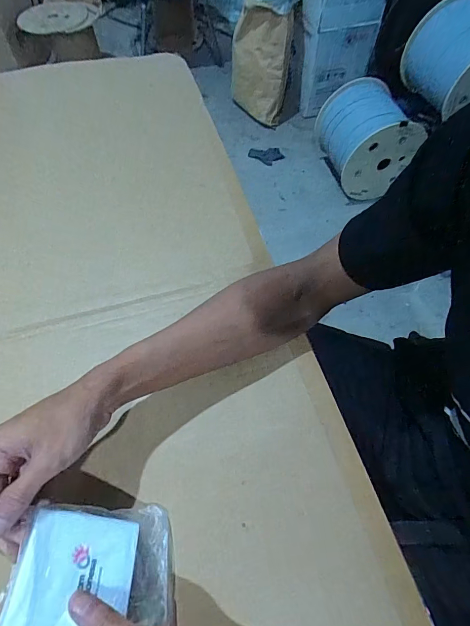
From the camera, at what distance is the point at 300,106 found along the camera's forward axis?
6.027 ft

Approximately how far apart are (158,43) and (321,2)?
1.115 m

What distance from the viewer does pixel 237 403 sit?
416 mm

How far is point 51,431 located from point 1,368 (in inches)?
7.49

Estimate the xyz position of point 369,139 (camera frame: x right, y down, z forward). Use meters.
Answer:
(0.498, -0.642, 1.372)

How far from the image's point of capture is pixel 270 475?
376 millimetres

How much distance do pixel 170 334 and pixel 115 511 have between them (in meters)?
0.167

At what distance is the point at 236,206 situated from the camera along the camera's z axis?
1.867ft

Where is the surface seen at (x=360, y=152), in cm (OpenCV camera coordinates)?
(47.9, -61.2, 141.1)

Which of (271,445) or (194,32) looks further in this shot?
(194,32)

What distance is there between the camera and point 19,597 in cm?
25.8

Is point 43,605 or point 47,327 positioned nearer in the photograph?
point 43,605

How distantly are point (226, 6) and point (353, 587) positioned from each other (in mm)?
2927

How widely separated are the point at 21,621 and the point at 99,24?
2.592 meters

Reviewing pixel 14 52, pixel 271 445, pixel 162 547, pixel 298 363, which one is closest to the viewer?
pixel 162 547

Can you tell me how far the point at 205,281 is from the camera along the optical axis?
50.1 cm

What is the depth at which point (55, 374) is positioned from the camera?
43.3cm

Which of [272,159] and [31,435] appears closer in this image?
[31,435]

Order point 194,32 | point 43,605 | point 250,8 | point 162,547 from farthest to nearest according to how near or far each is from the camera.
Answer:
1. point 194,32
2. point 250,8
3. point 162,547
4. point 43,605

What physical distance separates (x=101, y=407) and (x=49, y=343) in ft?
0.567

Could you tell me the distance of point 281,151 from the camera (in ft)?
5.782

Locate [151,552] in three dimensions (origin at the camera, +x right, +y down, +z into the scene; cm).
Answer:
(-7.4, 21.3, 32.9)

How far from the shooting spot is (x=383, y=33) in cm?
147.7
